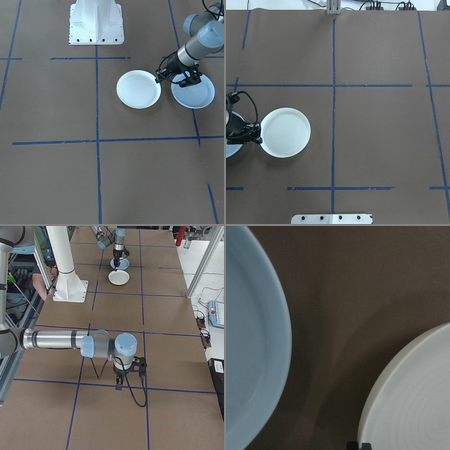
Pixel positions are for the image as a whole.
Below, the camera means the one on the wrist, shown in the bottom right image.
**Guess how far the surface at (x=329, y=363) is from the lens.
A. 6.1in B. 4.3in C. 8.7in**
A.

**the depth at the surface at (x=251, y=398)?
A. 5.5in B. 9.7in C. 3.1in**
A.

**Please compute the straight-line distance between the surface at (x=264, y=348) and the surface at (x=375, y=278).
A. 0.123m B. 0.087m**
B.

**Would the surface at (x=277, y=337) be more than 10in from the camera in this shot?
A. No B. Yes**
A.

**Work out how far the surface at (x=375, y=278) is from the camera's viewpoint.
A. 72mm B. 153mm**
B.

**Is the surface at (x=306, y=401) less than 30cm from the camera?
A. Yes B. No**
A.

